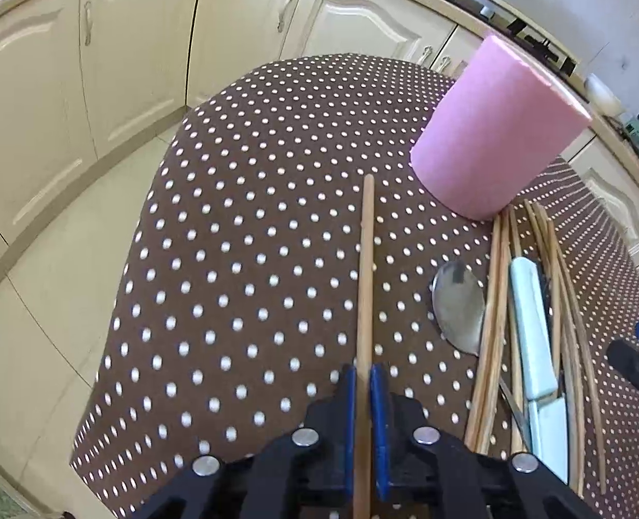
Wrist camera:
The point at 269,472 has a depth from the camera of 59 mm.
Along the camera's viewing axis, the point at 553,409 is 128 mm out.
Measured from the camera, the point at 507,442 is 126 mm away.
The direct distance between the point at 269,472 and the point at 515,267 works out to 186 mm.
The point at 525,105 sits 132 mm from the camera.
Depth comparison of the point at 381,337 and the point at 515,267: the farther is the point at 515,267.
